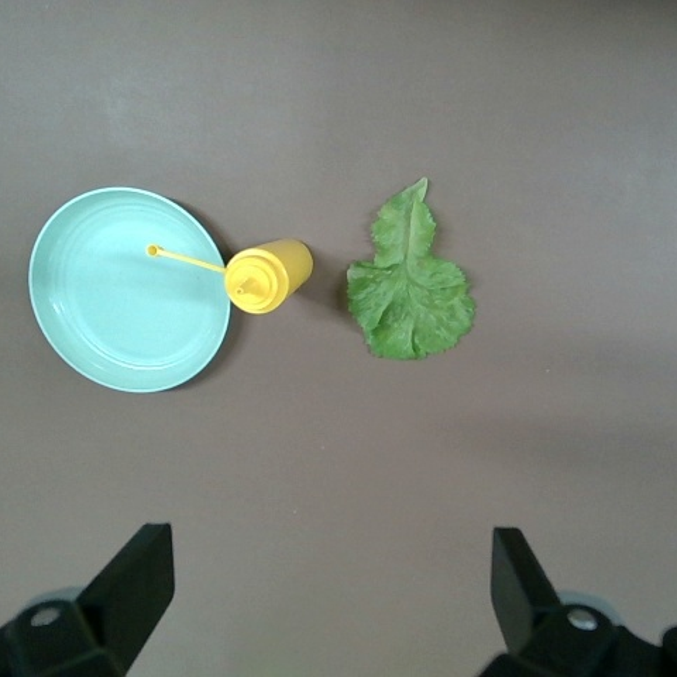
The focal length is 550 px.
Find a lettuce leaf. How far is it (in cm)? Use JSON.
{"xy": [408, 288], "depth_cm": 52.3}
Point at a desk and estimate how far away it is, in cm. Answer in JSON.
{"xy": [595, 127], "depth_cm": 48.8}
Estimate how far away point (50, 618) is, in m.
0.104
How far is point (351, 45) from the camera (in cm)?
48.4
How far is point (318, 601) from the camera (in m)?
0.621
